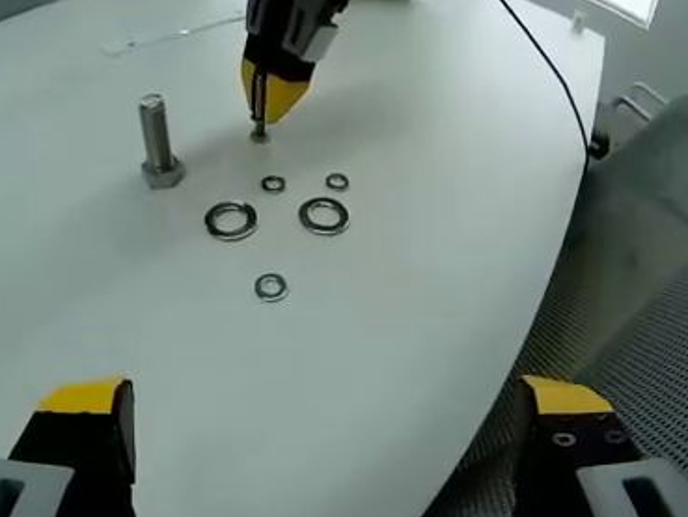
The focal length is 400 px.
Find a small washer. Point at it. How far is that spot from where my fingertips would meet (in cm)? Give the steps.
Where the fingertips would meet: pixel (321, 400), depth ≈ 11.6 cm
Small washer: pixel (230, 206), depth ≈ 26.9 cm
Forward = object depth − fingertip depth = 26.9 − 11.6 = 15.3 cm
Right of the fingertips ≈ -5.9 cm
Down from the fingertips ≈ -6.5 cm
Straight-line distance = √(forward² + right² + down²) = √(15.3² + (-5.9)² + (-6.5)²) = 17.6 cm
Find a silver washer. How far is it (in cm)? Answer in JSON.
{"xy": [273, 284], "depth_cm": 22.5}
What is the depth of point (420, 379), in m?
0.187
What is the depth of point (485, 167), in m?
0.342
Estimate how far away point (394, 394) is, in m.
0.181
